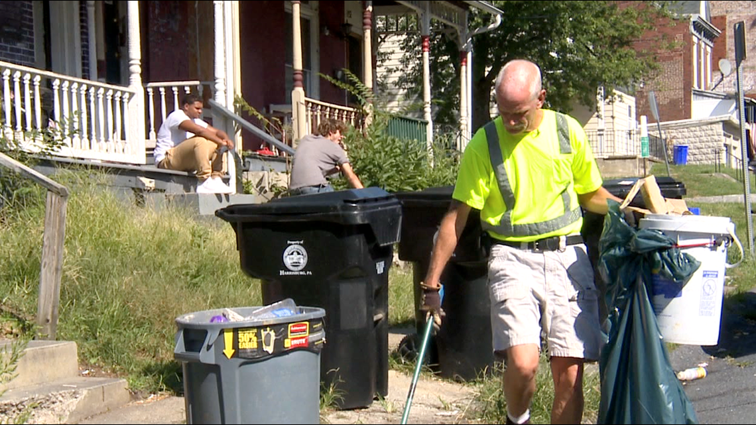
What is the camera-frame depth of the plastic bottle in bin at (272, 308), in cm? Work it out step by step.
Edge pixels: (246, 317), (295, 303)
Actual size parallel to the image plane ≈ 24.2 cm
Size in the image = √((295 − 246)² + (317 − 303)²) = 51 px
Focal length ≈ 880 px
Depth = focal length × actual size / size in the image = 880 × 24.2 / 51 = 417.6 cm
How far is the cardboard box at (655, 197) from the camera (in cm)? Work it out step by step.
Edge pixels: (618, 206), (688, 208)
Actual size parallel to the image plane ≈ 34.4 cm
Size in the image = √((688 − 618)² + (208 − 206)²) = 70 px
Depth = focal length × actual size / size in the image = 880 × 34.4 / 70 = 432.5 cm
